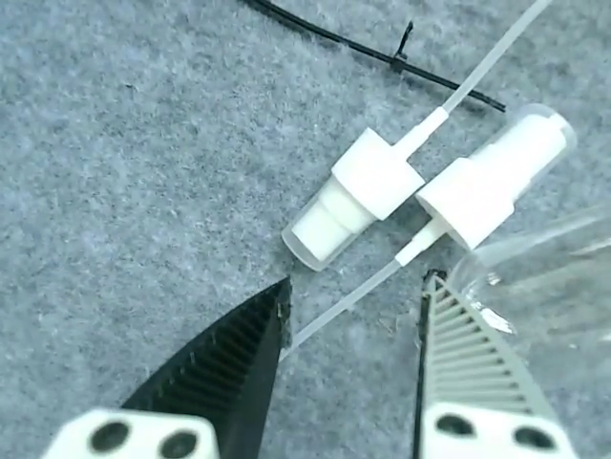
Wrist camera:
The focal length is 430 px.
[request] Work out how far the thin dip tube @ (x=348, y=302) is from the camera's viewpoint. Report lengths in meters.
[reply] 0.146
[request] does the spot at (x=205, y=359) sit further than 0.063 meters away from the lens
Write 1 for yes and 0 for no.
[reply] 1
[request] camera to the spot at (x=254, y=245) distance pls
Report lengths in meters.
[reply] 0.146
